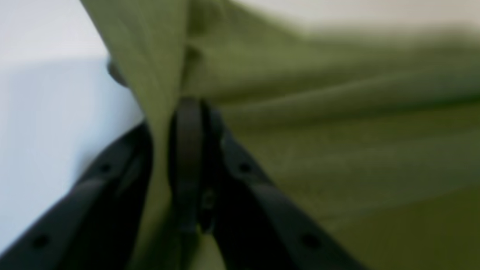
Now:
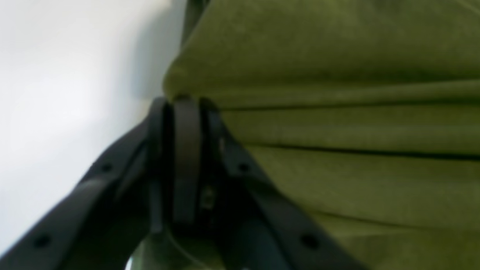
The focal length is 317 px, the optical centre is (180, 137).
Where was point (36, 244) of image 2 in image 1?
on the gripper
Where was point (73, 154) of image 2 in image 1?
out of view
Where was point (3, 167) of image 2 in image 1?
out of view
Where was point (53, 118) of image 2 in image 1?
out of view
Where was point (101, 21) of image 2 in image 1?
out of view
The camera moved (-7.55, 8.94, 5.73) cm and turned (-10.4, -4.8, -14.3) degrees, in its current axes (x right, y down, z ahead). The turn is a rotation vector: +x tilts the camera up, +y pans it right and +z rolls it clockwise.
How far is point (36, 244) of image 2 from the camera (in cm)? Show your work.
Same point in image 1: it moves with the camera, so can't triangulate
Depth ≈ 6.1 cm
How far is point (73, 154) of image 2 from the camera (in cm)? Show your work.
Same point in image 1: out of view, so can't triangulate
Depth ≈ 12.6 cm
